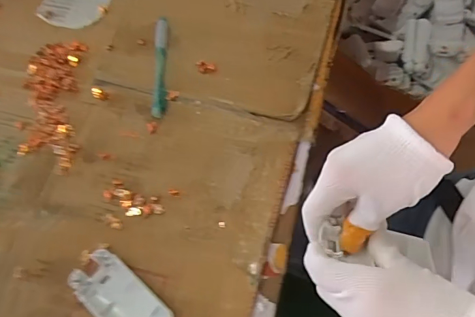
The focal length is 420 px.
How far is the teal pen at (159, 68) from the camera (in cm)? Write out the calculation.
Edge pixels: (161, 17), (158, 118)
True span across the view ≈ 11.2 cm
Span in the image = sqrt((161 - 158)^2 + (118 - 17)^2) = 101 px
Distance = focal length * true span / span in the image = 420 * 11.2 / 101 = 46.6 cm
